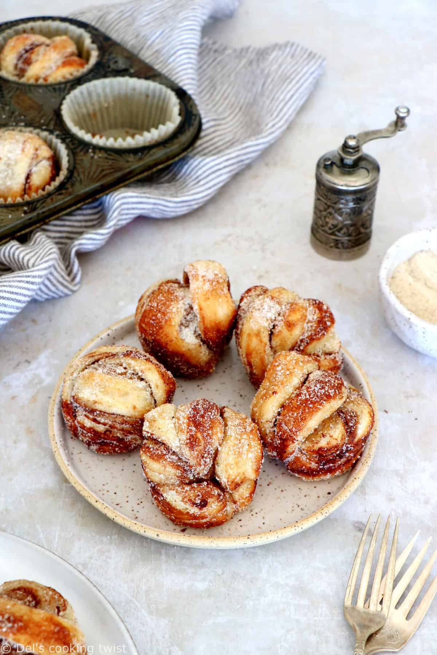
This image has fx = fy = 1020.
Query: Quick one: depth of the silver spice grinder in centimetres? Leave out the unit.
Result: 77.9
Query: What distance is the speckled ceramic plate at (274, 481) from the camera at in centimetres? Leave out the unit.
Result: 63.9
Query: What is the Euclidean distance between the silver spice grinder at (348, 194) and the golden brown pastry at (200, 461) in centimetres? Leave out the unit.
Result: 28.1
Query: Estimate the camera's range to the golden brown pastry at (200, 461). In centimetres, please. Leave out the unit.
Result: 59.2
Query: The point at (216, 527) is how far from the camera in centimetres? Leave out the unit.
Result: 60.6
